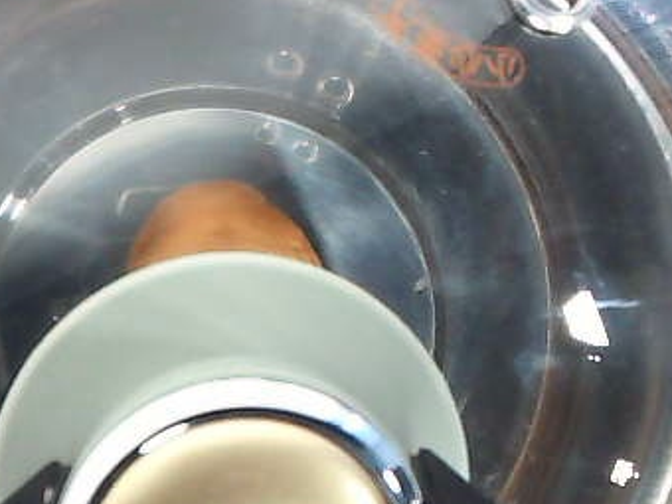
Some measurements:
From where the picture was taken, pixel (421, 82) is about 24.1 cm away.
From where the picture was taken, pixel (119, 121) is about 24.9 cm away.
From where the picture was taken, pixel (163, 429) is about 10.0 cm away.
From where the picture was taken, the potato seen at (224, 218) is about 21.7 cm away.
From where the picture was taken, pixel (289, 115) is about 25.5 cm away.
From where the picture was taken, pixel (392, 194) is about 26.4 cm away.
